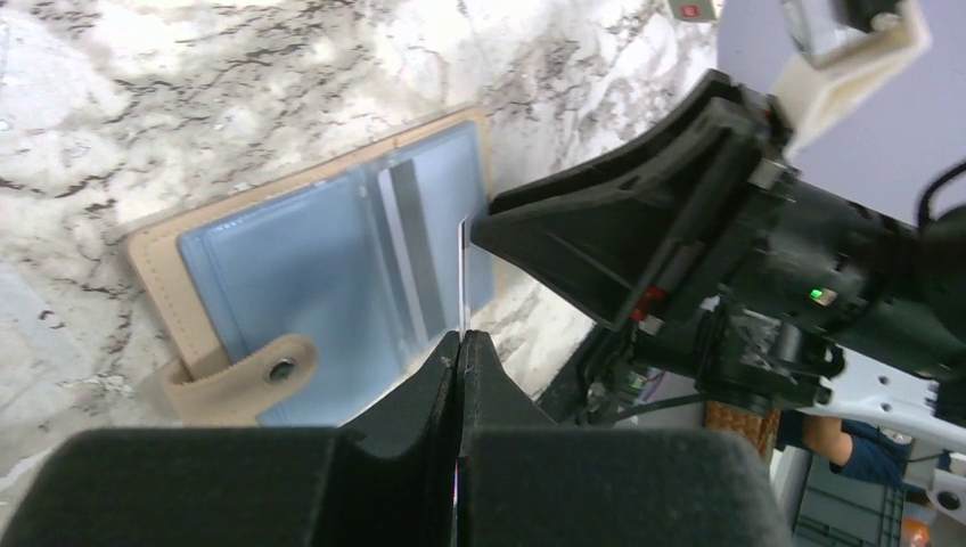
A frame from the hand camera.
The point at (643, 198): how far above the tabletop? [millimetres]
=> roughly 92 mm
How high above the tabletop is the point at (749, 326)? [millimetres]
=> roughly 105 mm
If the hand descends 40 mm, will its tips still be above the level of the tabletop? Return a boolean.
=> true
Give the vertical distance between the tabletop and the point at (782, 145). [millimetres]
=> roughly 134 mm
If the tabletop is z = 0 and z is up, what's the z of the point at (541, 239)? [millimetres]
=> roughly 46 mm
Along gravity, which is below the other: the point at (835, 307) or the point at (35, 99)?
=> the point at (35, 99)
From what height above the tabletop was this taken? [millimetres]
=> roughly 163 mm
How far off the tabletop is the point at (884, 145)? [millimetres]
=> roughly 159 mm
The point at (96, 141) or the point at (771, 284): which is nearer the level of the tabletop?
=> the point at (96, 141)
